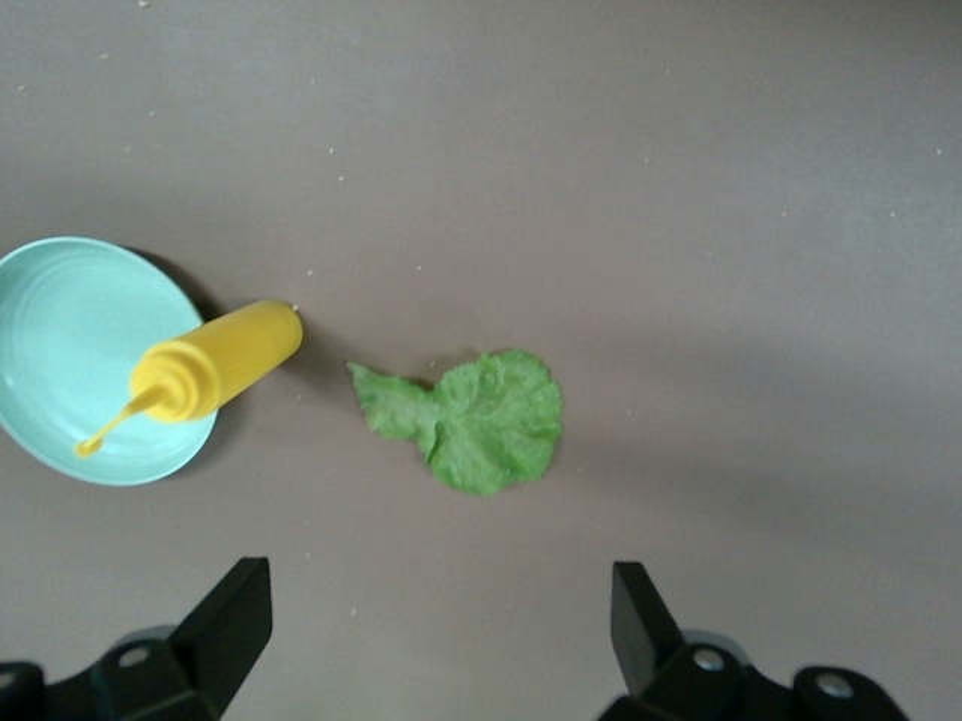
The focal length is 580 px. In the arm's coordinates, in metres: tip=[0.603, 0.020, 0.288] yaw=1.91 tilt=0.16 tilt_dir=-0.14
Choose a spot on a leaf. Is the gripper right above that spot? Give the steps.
Leaf: pixel (486, 428)
Spot straight below the gripper: (494, 345)
Offset right in the image ≈ -0.006 m
Offset up in the image ≈ -0.063 m
Image right, in the arm's axes = (cos(yaw), sin(yaw)) = (cos(1.91), sin(1.91)) = (-0.333, 0.943)
Image up, in the arm's axes = (-sin(yaw), cos(yaw)) = (-0.943, -0.333)
Move = offset right * image right + offset up * image up = -0.006 * (-0.333, 0.943) + (-0.063) * (-0.943, -0.333) = (0.061, 0.015) m
Goal = tip + move = (0.603, 0.020) + (0.061, 0.015) = (0.664, 0.035) m
Distance to move = sqrt(0.061^2 + 0.015^2) = 0.063 m
Lined up (within 0.02 m)? 0.063 >= 0.02, so no
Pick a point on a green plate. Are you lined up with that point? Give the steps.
Green plate: pixel (84, 304)
Spot straight below the gripper: (494, 345)
Offset right in the image ≈ -0.319 m
Offset up in the image ≈ 0.032 m
Image right, in the arm's axes = (cos(yaw), sin(yaw)) = (cos(1.91), sin(1.91)) = (-0.333, 0.943)
Image up, in the arm's axes = (-sin(yaw), cos(yaw)) = (-0.943, -0.333)
Move = offset right * image right + offset up * image up = -0.319 * (-0.333, 0.943) + 0.032 * (-0.943, -0.333) = (0.076, -0.311) m
Goal = tip + move = (0.603, 0.020) + (0.076, -0.311) = (0.679, -0.291) m
Distance to move = sqrt(0.076^2 + (-0.311)^2) = 0.320 m
Lined up (within 0.02 m)? 0.320 >= 0.02, so no
